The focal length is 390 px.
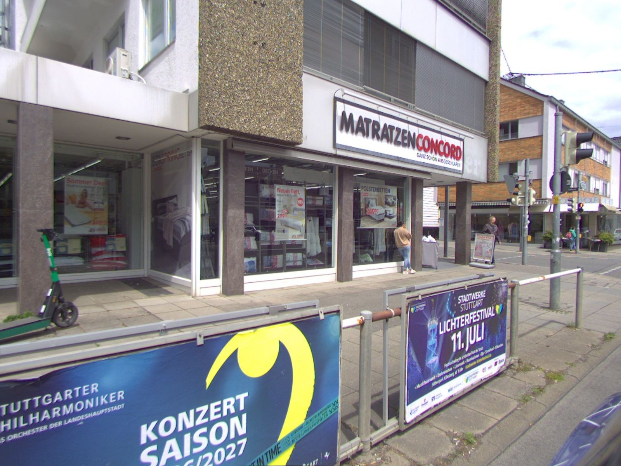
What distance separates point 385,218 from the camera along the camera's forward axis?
11.1 m

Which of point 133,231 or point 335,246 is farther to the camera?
point 335,246

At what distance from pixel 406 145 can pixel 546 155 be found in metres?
20.5

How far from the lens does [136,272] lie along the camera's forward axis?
8520mm

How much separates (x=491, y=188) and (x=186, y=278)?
2687 centimetres

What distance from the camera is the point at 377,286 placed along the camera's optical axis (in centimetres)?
879

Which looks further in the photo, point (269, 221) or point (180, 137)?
point (269, 221)

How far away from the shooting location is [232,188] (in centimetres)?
722

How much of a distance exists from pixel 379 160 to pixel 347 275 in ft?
9.64

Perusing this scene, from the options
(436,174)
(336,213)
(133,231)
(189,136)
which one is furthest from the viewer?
(436,174)

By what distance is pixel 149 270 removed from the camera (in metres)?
8.64

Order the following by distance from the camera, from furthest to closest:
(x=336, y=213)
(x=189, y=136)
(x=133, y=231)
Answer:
(x=336, y=213) > (x=133, y=231) > (x=189, y=136)

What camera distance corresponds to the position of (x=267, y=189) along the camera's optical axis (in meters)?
9.09

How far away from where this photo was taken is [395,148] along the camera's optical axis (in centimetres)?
1016

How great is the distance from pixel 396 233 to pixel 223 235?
5709 millimetres

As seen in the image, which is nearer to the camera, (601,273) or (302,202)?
(302,202)

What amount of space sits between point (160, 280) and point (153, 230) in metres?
1.19

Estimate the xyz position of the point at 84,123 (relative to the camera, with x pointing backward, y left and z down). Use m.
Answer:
(-6.18, 3.77, -1.76)

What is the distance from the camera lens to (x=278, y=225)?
8.49m

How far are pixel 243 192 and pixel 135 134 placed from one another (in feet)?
8.47

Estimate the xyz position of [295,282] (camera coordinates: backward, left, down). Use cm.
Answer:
(-866, 34, 106)

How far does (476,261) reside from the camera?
1373cm

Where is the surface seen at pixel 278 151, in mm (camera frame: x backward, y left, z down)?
(-7652, 639, -1566)
